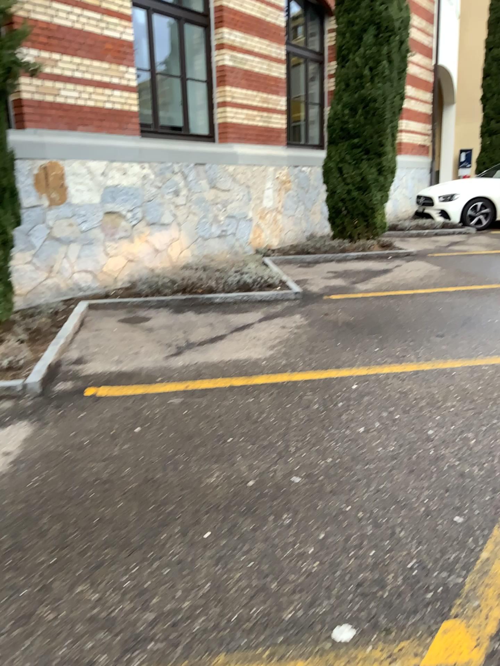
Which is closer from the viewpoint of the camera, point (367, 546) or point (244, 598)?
point (244, 598)

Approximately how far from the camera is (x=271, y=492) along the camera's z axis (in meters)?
2.48

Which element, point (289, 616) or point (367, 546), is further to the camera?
point (367, 546)

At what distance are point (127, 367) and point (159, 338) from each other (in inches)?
25.6

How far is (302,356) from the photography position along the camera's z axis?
422cm

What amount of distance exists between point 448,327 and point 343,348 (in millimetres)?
1019

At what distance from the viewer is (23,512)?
7.81 feet

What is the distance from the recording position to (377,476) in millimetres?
2580

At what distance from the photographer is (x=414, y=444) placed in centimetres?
284

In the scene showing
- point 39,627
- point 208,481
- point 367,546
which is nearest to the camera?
point 39,627

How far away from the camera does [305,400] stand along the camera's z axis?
3455 mm

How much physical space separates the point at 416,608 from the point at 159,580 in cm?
88

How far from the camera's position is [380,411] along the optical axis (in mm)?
3232

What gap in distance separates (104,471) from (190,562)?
0.83m

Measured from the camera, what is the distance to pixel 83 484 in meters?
2.58

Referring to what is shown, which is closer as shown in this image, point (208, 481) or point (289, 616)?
point (289, 616)

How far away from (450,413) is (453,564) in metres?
1.27

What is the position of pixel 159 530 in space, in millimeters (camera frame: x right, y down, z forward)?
(-362, 825, 2227)

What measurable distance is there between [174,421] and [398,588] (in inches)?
65.9

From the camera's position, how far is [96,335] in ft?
15.4

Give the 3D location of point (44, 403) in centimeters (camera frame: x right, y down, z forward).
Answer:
(-129, 49, 350)

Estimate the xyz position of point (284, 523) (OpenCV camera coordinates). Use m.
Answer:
(0.14, 0.80, 2.26)

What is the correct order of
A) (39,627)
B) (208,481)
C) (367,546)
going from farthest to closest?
(208,481), (367,546), (39,627)
